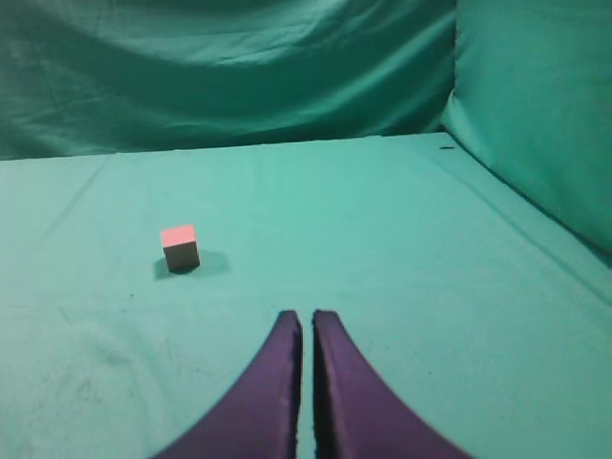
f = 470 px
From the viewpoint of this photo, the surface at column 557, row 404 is 26cm away.
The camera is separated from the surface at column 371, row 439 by 7cm.
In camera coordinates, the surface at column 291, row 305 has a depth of 33cm.
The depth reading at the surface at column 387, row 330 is 31cm.
